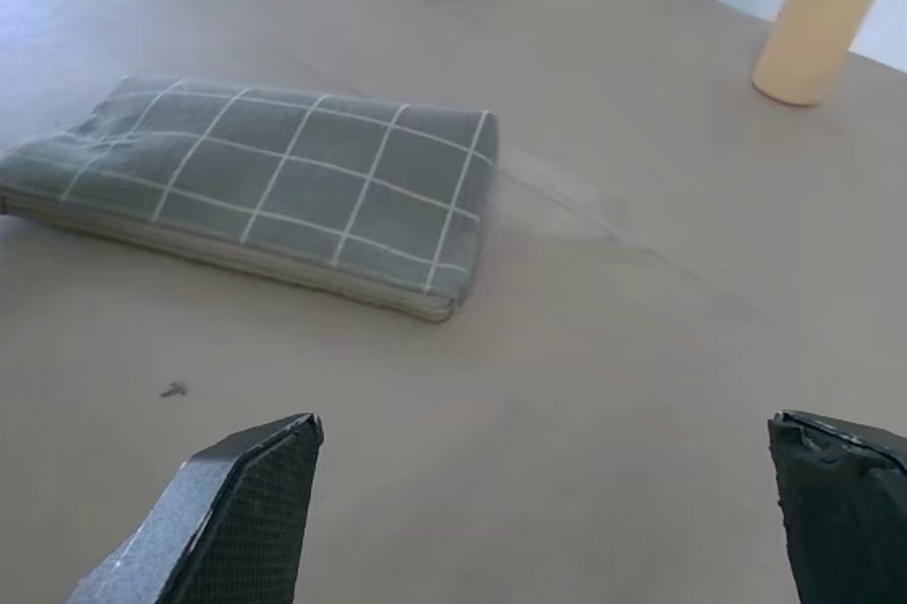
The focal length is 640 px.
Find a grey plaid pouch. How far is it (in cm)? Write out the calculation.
Position in the image: (342, 195)
Edge pixels: (40, 140), (482, 220)
Apparent size = sqrt((482 - 40)**2 + (220 - 140)**2) = 449 px
True size ~ 21.9 cm
Distance from the camera = focal length * true size / apparent size = 640 * 21.9 / 449 = 31.2 cm
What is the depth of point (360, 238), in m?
0.29
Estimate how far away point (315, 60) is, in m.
0.44
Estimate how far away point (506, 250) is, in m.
0.32
